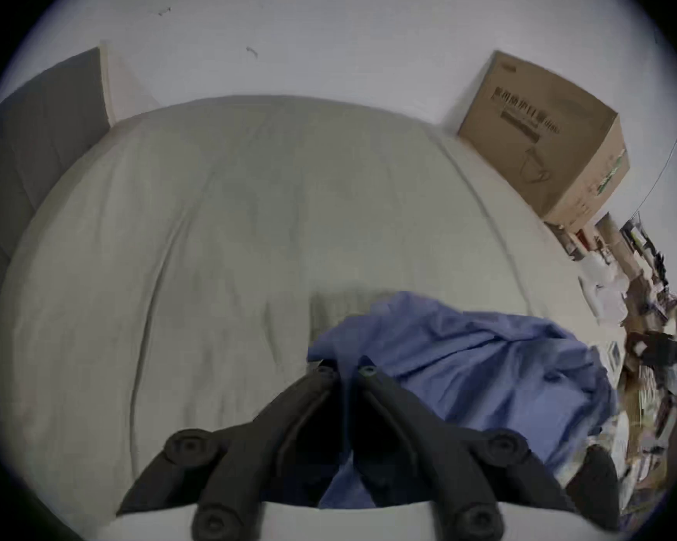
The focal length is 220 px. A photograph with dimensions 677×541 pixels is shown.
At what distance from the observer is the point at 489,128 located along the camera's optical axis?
647mm

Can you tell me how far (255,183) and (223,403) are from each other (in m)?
0.262

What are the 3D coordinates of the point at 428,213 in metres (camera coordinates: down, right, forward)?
(-0.088, 0.137, 0.313)

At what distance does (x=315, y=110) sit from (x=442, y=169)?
0.391 meters

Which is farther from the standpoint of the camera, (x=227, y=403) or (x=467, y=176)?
(x=467, y=176)

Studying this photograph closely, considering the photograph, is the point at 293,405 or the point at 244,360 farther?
the point at 244,360

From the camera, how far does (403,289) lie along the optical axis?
0.222m

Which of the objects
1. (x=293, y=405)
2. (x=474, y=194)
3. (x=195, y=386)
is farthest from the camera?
(x=474, y=194)

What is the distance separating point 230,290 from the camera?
18.3 centimetres

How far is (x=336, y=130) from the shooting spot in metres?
0.442

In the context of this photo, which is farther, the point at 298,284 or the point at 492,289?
the point at 492,289

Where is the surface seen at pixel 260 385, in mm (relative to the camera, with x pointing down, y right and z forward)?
(87, -60, 146)

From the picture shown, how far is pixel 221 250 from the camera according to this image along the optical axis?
20.4 centimetres

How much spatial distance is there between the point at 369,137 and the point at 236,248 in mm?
421

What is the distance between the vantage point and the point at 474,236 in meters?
0.312

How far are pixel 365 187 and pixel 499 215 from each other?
32.2 cm

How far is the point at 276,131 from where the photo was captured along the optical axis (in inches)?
15.18

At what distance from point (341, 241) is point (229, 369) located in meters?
0.170

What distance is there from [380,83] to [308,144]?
56.4 cm

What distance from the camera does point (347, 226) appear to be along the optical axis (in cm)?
25.8

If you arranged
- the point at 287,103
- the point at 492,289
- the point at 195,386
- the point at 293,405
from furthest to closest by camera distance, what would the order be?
the point at 287,103
the point at 492,289
the point at 195,386
the point at 293,405

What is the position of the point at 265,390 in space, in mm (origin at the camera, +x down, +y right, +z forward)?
(91, -55, 145)

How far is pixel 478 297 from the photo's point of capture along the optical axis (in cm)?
23.8
